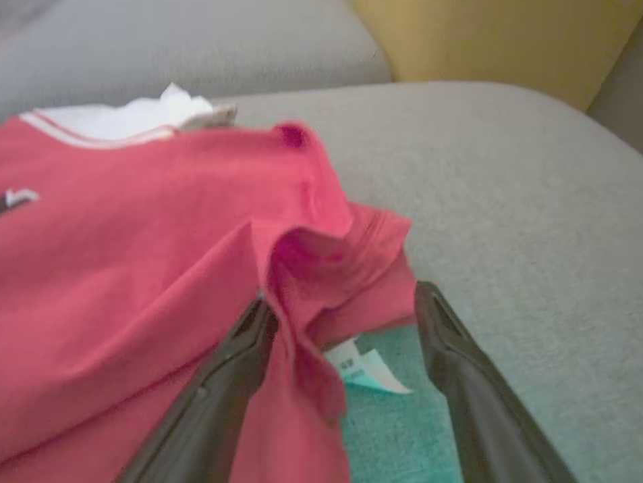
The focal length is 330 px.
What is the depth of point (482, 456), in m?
0.061
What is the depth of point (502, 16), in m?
0.379
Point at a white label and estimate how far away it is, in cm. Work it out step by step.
Location: (362, 367)
Edges: (353, 384), (383, 360)
Span in pixels = sqrt((383 - 353)^2 + (384 - 360)^2) = 38 px
Real span ≈ 1.5 cm
Depth = focal length * real span / span in pixels = 330 * 1.5 / 38 = 13.0 cm
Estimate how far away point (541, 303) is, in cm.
15.7
